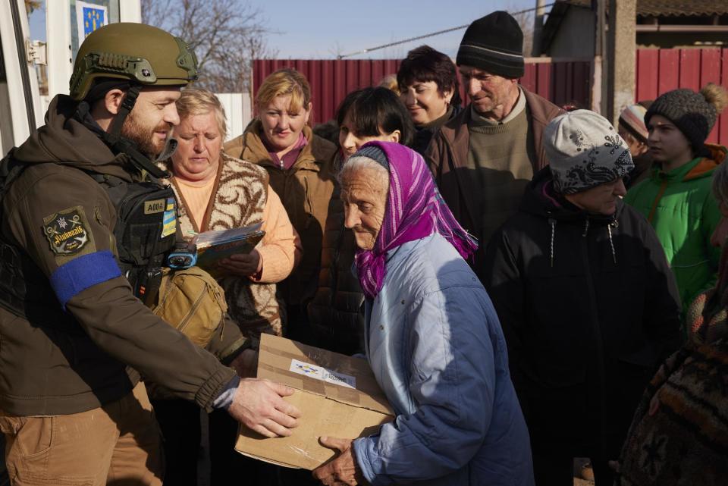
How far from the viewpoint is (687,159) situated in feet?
13.9

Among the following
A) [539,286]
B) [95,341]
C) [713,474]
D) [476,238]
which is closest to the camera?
[713,474]

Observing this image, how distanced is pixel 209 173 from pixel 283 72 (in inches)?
39.5

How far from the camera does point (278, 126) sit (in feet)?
14.2

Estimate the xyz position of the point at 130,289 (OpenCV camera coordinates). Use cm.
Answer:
(-74, 15, 236)

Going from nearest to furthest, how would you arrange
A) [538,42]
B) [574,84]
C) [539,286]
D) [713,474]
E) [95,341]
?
[713,474]
[95,341]
[539,286]
[574,84]
[538,42]

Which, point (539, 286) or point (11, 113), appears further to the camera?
point (11, 113)

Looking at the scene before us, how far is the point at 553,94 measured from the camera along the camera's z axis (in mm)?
12023

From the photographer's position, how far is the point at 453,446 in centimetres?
213

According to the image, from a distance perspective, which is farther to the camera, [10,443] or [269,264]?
[269,264]

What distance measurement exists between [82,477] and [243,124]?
984 cm

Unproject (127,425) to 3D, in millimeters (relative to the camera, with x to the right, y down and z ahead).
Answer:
(-856, 662, 2713)

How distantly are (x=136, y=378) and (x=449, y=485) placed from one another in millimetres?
1197

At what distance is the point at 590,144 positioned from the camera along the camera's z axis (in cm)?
296

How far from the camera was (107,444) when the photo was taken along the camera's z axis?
102 inches

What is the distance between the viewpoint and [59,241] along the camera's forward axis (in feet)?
7.24

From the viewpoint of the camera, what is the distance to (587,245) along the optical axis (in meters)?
3.02

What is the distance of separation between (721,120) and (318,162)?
8.77 meters

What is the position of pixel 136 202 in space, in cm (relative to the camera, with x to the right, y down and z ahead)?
(-75, -14, 247)

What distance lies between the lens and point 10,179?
7.63 ft

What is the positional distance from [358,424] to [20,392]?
1.10m

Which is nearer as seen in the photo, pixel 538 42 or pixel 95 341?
pixel 95 341

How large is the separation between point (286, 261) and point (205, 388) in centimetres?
152
